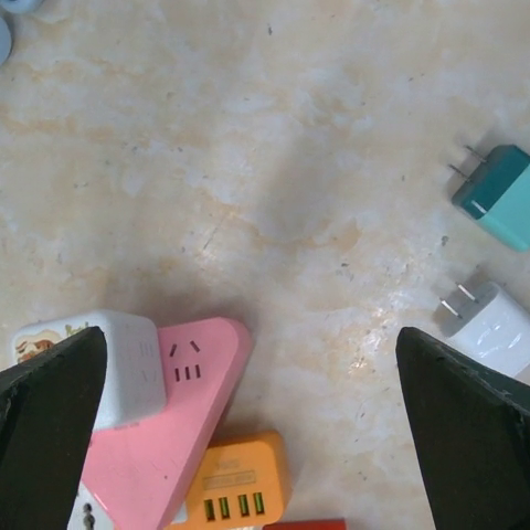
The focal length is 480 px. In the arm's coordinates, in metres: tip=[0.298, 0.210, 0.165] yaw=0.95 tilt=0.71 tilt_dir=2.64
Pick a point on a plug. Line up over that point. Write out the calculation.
Plug: pixel (513, 198)
Spot straight below the gripper: (280, 261)
Offset right in the image ≈ 0.123 m
Offset up in the image ≈ 0.040 m
Image right, in the arm's axes = (cos(yaw), sin(yaw)) = (cos(0.95), sin(0.95)) = (0.582, 0.813)
Image up, in the arm's axes = (-sin(yaw), cos(yaw)) = (-0.813, 0.582)
Move = offset right × image right + offset up × image up = 0.123 × (0.582, 0.813) + 0.040 × (-0.813, 0.582) = (0.039, 0.123) m
Goal = tip + move = (0.298, 0.210) + (0.039, 0.123) = (0.337, 0.333) m
Distance to move = √(0.039² + 0.123²) = 0.129 m
Lined up before the move (within 0.02 m)? 0.129 ≥ 0.02, so no
